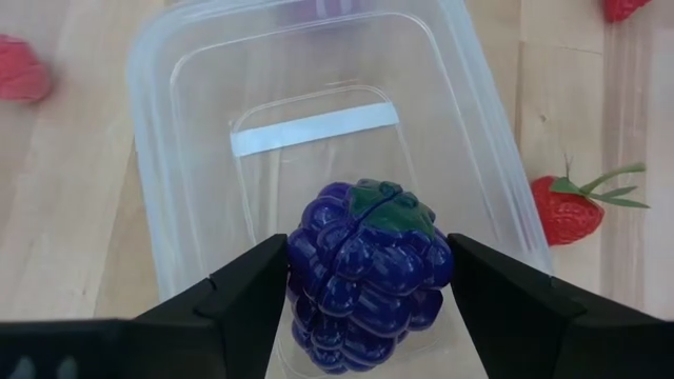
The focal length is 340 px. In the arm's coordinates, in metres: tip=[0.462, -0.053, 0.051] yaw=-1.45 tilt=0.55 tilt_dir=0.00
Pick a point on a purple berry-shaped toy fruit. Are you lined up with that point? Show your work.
Purple berry-shaped toy fruit: at (371, 258)
Going straight down, the gripper lands at: (371, 251)
Error right in the image ≈ -0.004 m
Error up in the image ≈ -0.002 m
Image right, in the arm's axes = (cos(yaw), sin(yaw)) = (cos(-1.45), sin(-1.45)) = (0.121, -0.993)
Image up, in the arm's axes = (-sin(yaw), cos(yaw)) = (0.993, 0.121)
Move = error right · image right + error up · image up = -0.004 · (0.121, -0.993) + (-0.002) · (0.993, 0.121) = (-0.002, 0.004) m
Target = tip + move = (0.462, -0.053) + (-0.002, 0.004) = (0.460, -0.049) m
Distance to move = √((-0.002)² + 0.004²) = 0.004 m
Lined up (within 0.02 m)? 0.004 < 0.02, so yes
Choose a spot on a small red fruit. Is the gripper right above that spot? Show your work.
Small red fruit: at (570, 214)
Going straight down, the gripper lands at: (371, 251)
Error right in the image ≈ 0.088 m
Error up in the image ≈ 0.016 m
Image right, in the arm's axes = (cos(yaw), sin(yaw)) = (cos(-1.45), sin(-1.45)) = (0.121, -0.993)
Image up, in the arm's axes = (-sin(yaw), cos(yaw)) = (0.993, 0.121)
Move = error right · image right + error up · image up = 0.088 · (0.121, -0.993) + 0.016 · (0.993, 0.121) = (0.027, -0.085) m
Target = tip + move = (0.462, -0.053) + (0.027, -0.085) = (0.489, -0.138) m
Distance to move = √(0.027² + (-0.085)²) = 0.089 m
Lined up (within 0.02 m)? 0.089 ≥ 0.02, so no
